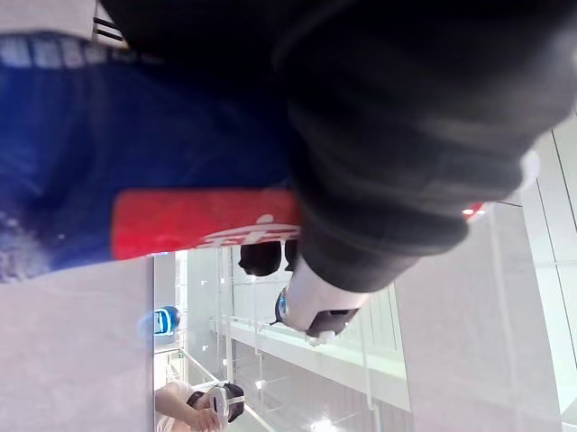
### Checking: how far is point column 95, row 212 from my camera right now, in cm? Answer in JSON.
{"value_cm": 6.4}

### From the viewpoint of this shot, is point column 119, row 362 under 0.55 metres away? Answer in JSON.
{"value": true}

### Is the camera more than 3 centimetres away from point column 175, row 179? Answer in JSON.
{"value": true}

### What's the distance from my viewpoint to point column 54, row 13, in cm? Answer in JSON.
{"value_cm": 37.5}

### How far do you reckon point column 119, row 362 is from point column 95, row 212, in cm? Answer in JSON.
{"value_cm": 39.4}

